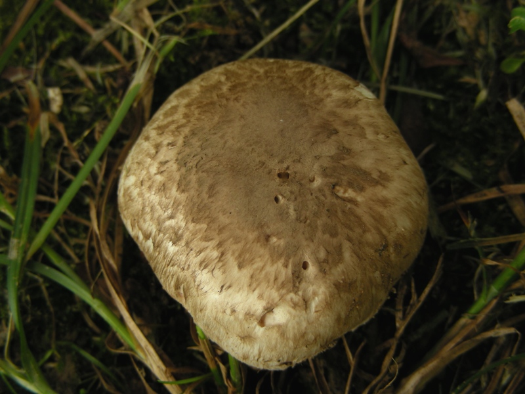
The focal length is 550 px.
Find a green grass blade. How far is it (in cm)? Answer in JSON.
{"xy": [84, 171], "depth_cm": 18.1}
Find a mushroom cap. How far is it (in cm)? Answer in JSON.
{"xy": [275, 206], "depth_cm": 15.0}
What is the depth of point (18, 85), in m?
0.209
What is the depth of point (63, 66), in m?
0.214
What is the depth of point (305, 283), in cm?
14.4
